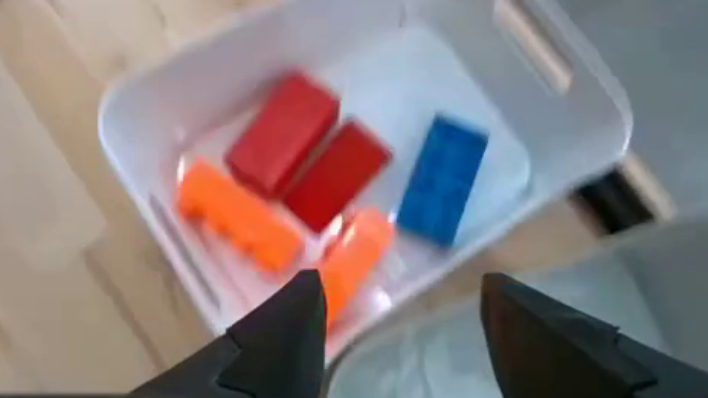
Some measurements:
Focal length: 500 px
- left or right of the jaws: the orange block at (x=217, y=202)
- From what I can see, left.
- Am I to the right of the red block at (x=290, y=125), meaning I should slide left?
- yes
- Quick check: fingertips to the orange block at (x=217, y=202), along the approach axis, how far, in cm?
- Still 12.6 cm.
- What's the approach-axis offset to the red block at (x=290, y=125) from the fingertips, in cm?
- 14.8 cm.
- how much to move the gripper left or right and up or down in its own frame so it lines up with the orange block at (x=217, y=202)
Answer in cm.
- You'd move 7.9 cm left and 2.4 cm down.
